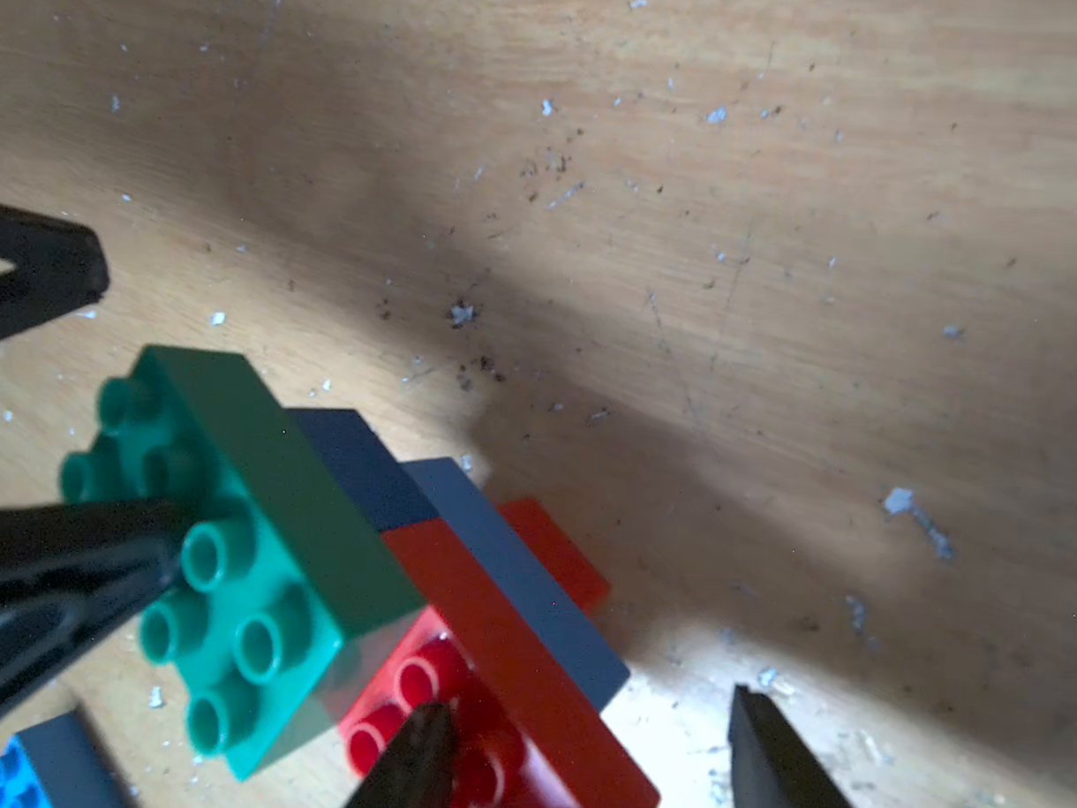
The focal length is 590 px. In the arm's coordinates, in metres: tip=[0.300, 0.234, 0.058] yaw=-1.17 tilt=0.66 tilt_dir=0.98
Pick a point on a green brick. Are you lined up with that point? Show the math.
Green brick: at (285, 619)
Where the gripper would land, going straight down: (578, 730)
Gap right in the image: about -0.032 m
Gap up in the image: about 0.019 m
Image right, in the arm's axes = (cos(yaw), sin(yaw)) = (cos(-1.17), sin(-1.17)) = (0.390, -0.921)
Image up, in the arm's axes = (-sin(yaw), cos(yaw)) = (0.921, 0.390)
Move = gap right * image right + gap up * image up = -0.032 * (0.390, -0.921) + 0.019 * (0.921, 0.390) = (0.005, 0.037) m
Target = tip + move = (0.300, 0.234) + (0.005, 0.037) = (0.305, 0.271) m
Distance to move = sqrt(0.005^2 + 0.037^2) = 0.037 m
Lined up (within 0.02 m)? 0.037 >= 0.02, so no
